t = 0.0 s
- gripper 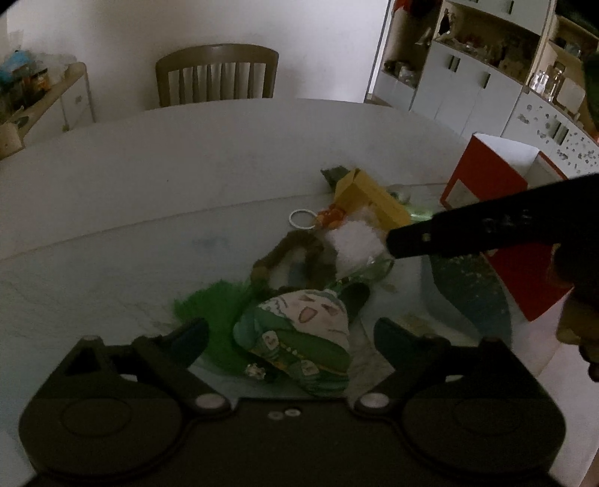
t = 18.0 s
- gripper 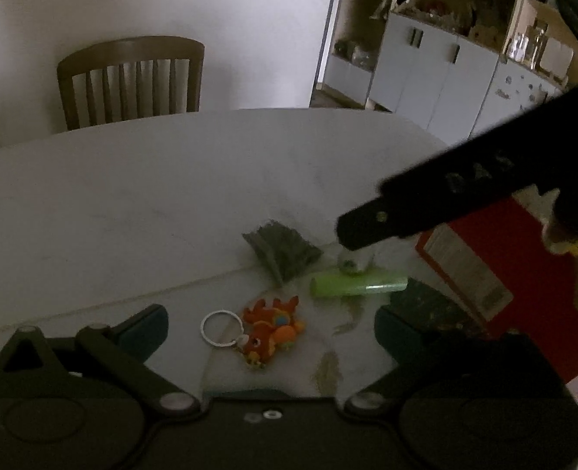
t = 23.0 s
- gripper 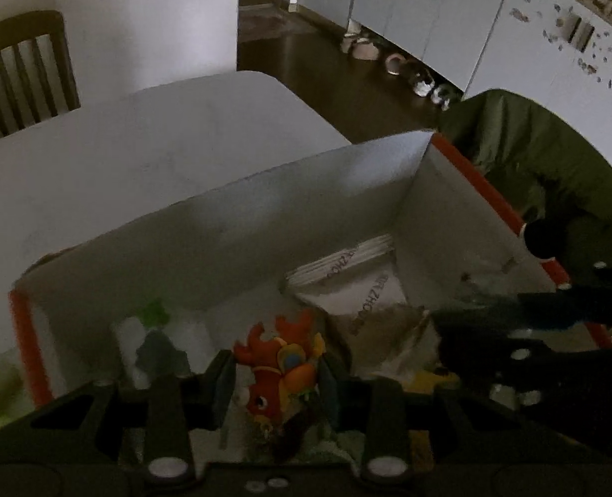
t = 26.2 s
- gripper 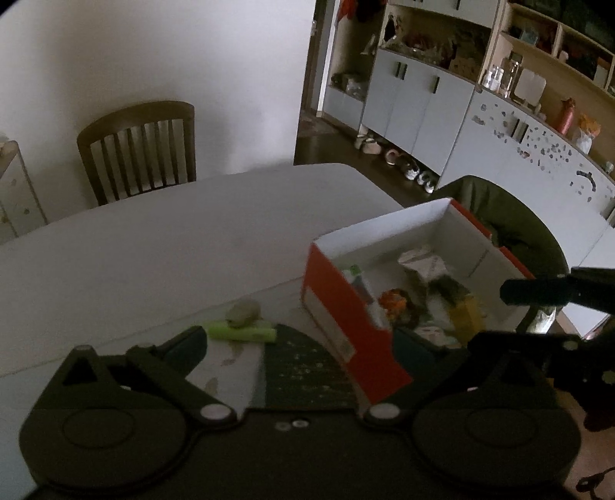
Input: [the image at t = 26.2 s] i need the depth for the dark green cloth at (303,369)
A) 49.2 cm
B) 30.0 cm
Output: B)
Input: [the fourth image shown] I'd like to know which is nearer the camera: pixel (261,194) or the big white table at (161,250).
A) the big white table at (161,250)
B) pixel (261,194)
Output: A)
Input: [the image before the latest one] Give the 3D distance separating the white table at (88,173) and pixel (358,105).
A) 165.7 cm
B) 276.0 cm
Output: A)
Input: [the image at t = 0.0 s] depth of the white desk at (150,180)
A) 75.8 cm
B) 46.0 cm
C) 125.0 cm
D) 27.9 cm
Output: D)
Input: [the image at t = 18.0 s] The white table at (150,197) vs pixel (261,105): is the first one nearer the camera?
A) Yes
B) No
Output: A)
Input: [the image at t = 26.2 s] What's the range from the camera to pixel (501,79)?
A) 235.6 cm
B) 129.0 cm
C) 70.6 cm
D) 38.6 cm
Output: B)
